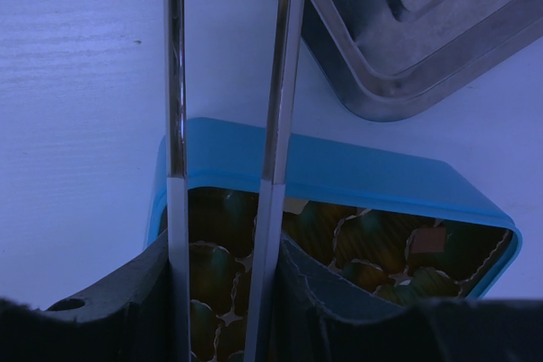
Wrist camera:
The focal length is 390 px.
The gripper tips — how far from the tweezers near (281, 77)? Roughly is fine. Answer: That's about 7 cm.
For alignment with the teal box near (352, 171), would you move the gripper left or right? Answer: Right, judging by the image.
